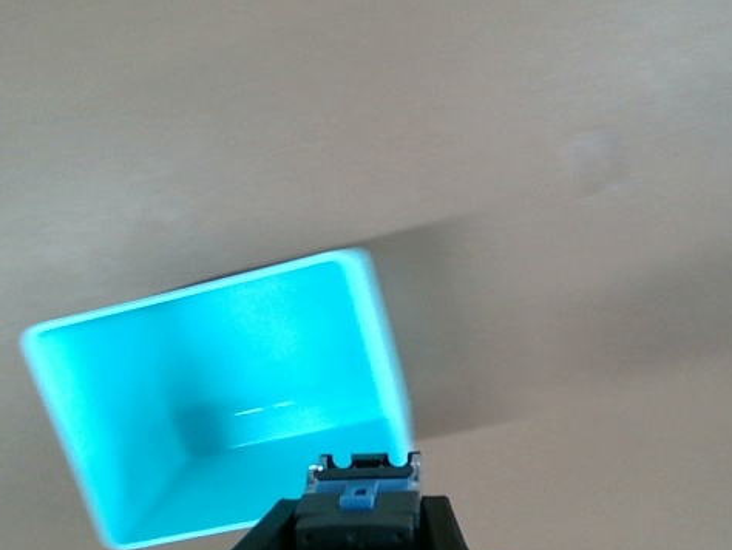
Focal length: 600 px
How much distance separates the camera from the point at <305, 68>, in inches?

11.3 in from the camera.

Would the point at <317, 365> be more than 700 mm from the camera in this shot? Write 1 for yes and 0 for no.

0

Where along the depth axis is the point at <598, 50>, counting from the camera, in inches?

The depth is 10.6 in.

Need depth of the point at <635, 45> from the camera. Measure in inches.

10.5 in, roughly.

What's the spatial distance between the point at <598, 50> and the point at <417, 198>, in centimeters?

About 10.6 cm.

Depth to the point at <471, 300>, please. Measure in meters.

Maybe 0.298 m.

